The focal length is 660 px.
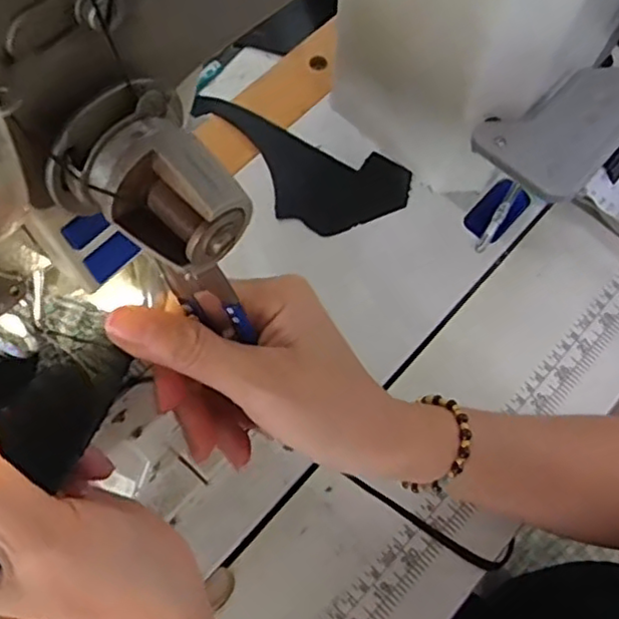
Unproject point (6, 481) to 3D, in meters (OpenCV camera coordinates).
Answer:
(-0.094, 0.054, 0.214)

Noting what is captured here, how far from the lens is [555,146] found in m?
0.386

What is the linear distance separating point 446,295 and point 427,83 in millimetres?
141

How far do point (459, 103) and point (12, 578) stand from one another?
0.321 m

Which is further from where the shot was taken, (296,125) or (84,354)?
(296,125)

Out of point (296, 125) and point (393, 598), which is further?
point (296, 125)

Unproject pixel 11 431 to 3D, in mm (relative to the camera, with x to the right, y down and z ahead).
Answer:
(-97, 41, 225)

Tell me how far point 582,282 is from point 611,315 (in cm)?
3.5

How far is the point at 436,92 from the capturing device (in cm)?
39.0

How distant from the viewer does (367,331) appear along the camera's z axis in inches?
17.53

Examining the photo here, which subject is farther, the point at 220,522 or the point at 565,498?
the point at 220,522

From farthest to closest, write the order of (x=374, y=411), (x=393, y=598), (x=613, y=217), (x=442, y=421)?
(x=613, y=217) > (x=393, y=598) > (x=442, y=421) > (x=374, y=411)

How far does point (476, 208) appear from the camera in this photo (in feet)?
1.564

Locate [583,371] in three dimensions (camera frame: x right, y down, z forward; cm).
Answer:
(18.2, 4.1, 42.3)

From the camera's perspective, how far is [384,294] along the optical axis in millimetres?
454

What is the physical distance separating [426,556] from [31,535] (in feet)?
0.793

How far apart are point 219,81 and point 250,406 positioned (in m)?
0.403

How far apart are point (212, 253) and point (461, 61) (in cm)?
28.7

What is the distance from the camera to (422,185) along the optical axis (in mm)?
488

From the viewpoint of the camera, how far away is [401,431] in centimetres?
26.5

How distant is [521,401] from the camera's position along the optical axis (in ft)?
1.376

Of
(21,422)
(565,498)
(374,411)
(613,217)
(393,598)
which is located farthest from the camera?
(613,217)

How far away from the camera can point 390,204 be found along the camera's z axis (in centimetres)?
47.8
